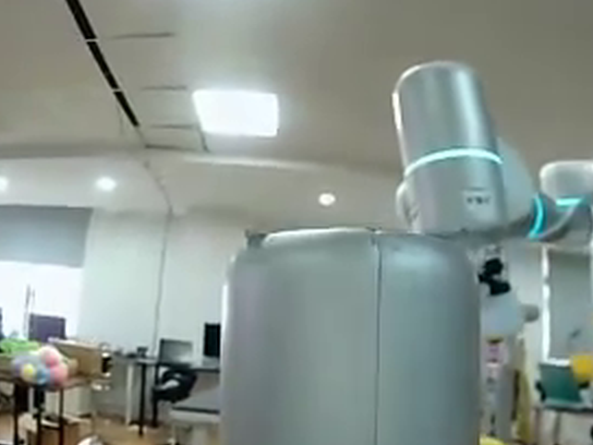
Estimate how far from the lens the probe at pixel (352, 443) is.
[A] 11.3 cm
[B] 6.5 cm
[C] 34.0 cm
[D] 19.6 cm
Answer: B
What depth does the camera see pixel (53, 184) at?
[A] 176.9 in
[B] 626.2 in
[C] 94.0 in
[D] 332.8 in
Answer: A
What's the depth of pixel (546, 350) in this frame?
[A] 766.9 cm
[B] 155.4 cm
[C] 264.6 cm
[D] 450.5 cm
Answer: D
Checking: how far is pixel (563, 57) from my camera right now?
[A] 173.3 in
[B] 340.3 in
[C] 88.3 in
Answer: C
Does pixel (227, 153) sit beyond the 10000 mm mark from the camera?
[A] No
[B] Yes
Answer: A
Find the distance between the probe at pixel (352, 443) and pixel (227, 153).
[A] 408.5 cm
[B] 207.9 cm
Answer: A
